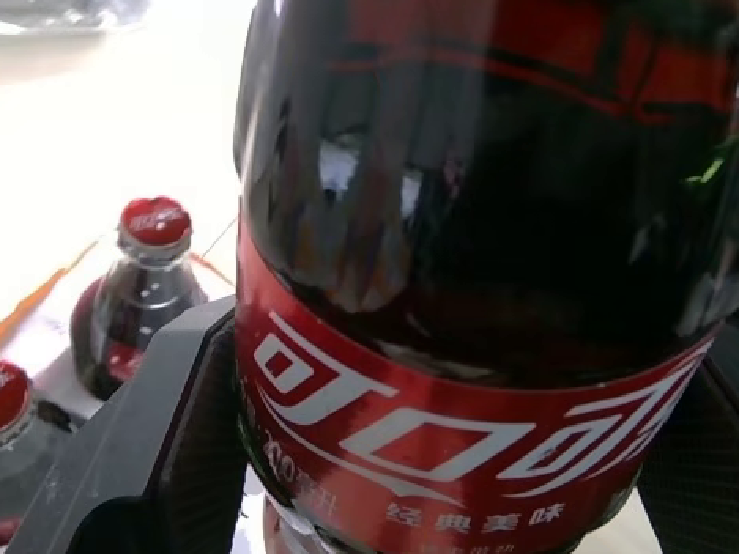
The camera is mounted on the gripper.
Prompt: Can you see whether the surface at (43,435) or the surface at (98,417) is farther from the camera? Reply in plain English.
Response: The surface at (43,435), by depth.

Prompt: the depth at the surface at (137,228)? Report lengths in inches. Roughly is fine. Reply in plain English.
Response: About 9 in.

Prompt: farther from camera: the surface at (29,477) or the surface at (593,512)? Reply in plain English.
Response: It would be the surface at (29,477).

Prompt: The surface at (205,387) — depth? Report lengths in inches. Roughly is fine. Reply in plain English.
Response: 3 in or so.

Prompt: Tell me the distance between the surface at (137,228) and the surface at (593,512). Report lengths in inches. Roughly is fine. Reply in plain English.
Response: Straight line: 8 in.

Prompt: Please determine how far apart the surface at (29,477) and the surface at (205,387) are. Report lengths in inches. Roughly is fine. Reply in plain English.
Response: Around 7 in.

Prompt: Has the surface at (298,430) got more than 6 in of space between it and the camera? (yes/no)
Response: No

